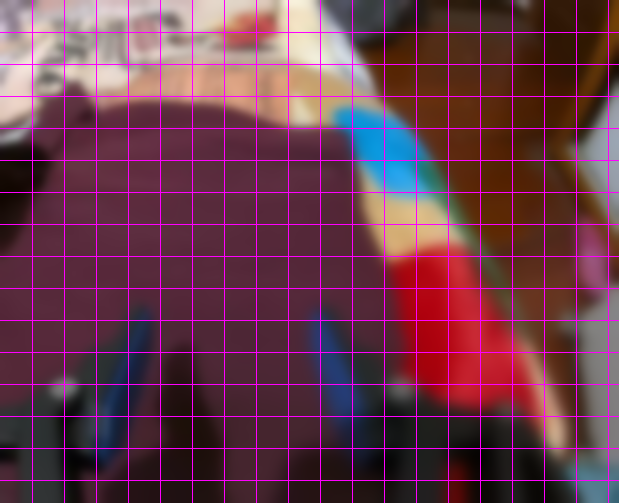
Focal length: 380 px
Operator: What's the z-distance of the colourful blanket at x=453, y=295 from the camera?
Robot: From where the picture was taken, the colourful blanket at x=453, y=295 is about 203 millimeters away.
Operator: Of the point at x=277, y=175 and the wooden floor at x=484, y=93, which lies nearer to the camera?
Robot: In this photo, of the point at x=277, y=175 and the wooden floor at x=484, y=93, the one closer to the camera is the point at x=277, y=175.
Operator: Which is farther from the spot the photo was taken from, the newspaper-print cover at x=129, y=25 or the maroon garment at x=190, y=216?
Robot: Of the newspaper-print cover at x=129, y=25 and the maroon garment at x=190, y=216, the more distant from the viewpoint is the newspaper-print cover.
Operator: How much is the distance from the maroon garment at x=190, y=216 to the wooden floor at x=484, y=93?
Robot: The estimated distance from the wooden floor at x=484, y=93 to the maroon garment at x=190, y=216 is 1304 millimeters.
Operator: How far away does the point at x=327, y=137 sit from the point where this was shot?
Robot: The distance from the camera to the point at x=327, y=137 is 259 millimeters.
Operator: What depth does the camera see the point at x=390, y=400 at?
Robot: The point at x=390, y=400 lies at roughly 77 millimeters from the camera.
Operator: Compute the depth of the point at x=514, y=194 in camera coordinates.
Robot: Along the camera's viewing axis, the point at x=514, y=194 is 950 millimeters out.
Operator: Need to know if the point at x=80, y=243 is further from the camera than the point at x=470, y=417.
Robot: Yes
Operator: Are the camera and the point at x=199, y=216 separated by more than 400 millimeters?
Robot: No
